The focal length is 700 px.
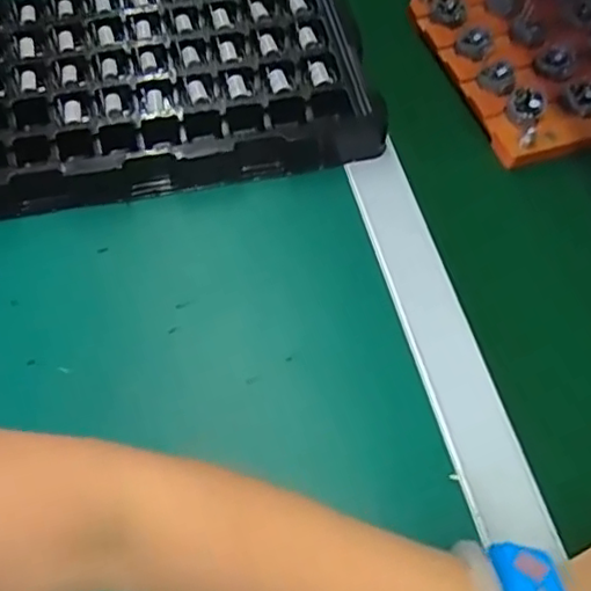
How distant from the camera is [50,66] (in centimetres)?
52.6

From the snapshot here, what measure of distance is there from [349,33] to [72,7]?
0.750 ft

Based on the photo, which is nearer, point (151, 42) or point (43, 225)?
point (43, 225)

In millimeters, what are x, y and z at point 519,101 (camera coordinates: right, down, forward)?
(165, -146, 551)

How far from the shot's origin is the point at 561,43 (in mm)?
585

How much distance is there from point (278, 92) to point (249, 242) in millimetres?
122

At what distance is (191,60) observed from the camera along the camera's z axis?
53.9 centimetres

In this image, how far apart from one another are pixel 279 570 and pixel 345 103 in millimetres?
348

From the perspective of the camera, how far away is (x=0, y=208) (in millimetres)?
481

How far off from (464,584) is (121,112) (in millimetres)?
378

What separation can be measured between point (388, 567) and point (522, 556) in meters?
0.07

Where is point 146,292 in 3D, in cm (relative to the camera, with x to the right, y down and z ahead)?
(-10.0, -0.2, 46.2)

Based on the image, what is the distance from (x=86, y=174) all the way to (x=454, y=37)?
12.74 inches

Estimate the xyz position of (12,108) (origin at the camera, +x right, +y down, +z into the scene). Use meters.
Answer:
(-0.214, -0.142, 0.507)

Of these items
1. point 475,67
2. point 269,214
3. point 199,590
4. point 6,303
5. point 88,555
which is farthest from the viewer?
point 475,67

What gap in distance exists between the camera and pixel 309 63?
54.1 centimetres

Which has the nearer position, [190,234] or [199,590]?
[199,590]

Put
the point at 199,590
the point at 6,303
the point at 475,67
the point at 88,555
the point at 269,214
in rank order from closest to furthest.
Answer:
the point at 88,555 → the point at 199,590 → the point at 6,303 → the point at 269,214 → the point at 475,67

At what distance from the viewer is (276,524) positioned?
11.72 inches

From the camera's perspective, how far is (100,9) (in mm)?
563

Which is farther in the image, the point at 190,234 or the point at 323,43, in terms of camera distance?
the point at 323,43

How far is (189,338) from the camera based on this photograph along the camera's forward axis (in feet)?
1.49

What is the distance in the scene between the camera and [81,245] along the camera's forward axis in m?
0.48
